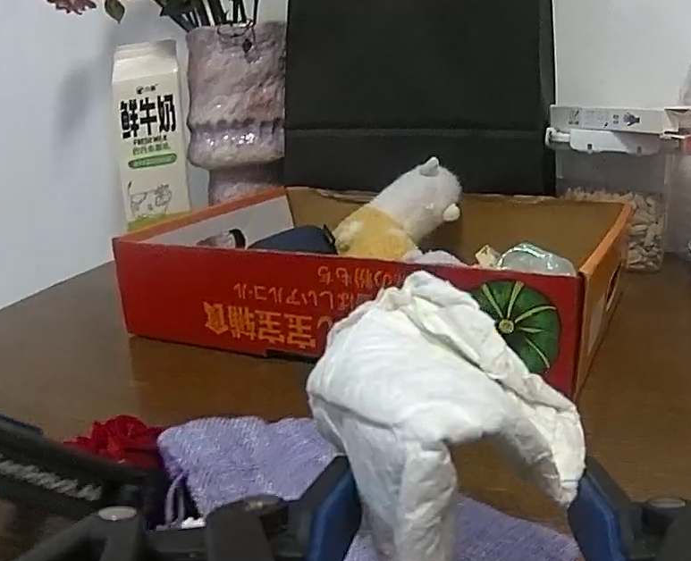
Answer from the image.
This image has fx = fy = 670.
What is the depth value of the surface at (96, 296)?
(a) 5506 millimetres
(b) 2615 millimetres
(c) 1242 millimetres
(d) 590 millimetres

d

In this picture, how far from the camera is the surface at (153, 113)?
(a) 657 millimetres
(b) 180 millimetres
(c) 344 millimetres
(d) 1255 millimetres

a

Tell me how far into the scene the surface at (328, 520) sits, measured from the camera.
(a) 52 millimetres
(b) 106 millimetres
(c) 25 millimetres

b

